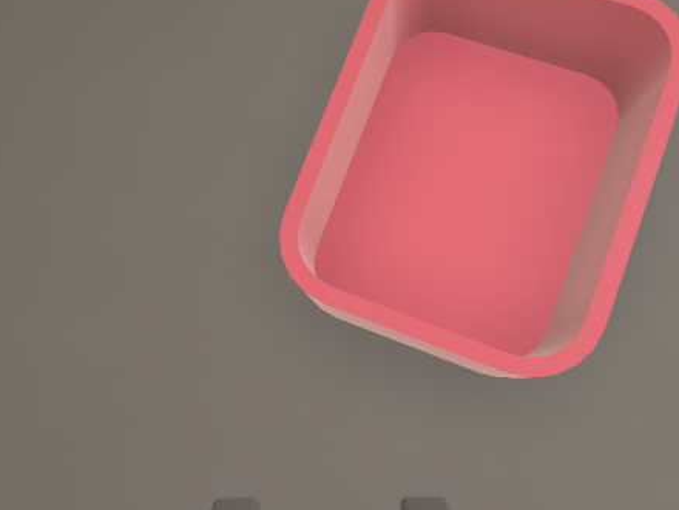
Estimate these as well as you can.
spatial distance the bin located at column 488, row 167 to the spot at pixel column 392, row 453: 14 centimetres
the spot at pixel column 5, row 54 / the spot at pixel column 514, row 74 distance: 27 centimetres
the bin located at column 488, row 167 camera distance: 32 centimetres
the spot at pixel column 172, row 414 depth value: 31 centimetres
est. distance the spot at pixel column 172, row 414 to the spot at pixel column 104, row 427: 3 centimetres
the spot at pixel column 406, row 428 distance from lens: 31 centimetres
